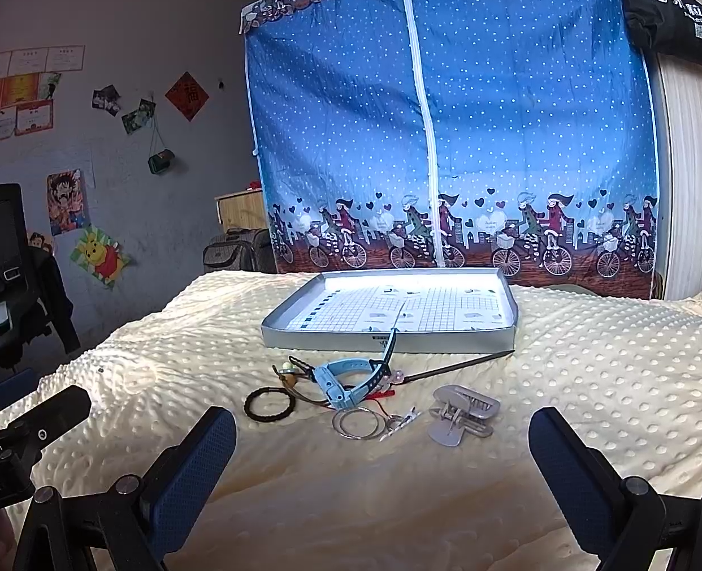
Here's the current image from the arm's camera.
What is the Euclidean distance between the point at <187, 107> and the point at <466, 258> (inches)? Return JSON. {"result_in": 96.7}
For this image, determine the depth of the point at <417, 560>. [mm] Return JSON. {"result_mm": 155}
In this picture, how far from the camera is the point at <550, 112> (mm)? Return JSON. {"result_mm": 832}
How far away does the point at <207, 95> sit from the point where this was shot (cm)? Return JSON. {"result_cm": 243.2}
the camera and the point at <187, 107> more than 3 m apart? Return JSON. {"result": false}
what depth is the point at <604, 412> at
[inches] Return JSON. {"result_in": 9.7}
